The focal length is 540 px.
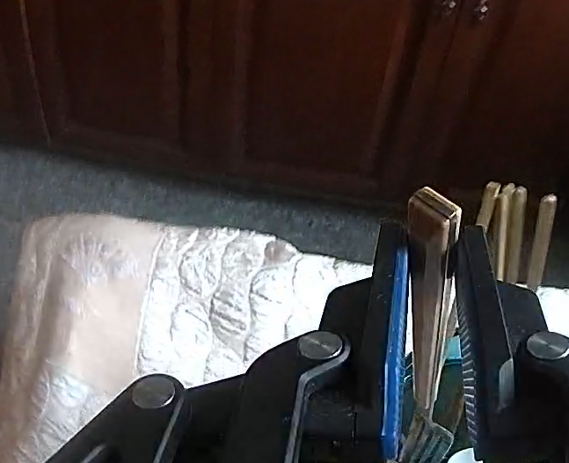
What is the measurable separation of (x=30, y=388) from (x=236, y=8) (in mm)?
673

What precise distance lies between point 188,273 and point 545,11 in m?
0.69

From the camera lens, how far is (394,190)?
1.10 m

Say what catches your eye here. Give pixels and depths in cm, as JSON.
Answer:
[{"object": "wooden-handled fork", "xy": [432, 288], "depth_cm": 12.1}]

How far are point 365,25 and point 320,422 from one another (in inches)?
32.61

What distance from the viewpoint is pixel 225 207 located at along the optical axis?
1185 millimetres

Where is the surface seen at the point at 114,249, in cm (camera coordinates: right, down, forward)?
(-13.2, 1.8, 40.8)

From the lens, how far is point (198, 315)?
392 mm

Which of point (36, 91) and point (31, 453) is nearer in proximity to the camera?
point (31, 453)

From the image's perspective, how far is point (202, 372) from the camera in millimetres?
379

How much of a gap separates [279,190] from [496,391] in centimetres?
109.2

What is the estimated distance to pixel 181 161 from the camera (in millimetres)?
1128

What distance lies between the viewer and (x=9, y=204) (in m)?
1.13

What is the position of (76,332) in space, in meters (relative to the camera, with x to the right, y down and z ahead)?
(-0.155, 0.078, 0.378)

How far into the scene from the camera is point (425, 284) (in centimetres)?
12.2

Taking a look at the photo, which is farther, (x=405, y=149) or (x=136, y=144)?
(x=136, y=144)

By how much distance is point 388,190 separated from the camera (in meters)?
1.10

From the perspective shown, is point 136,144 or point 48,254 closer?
point 48,254
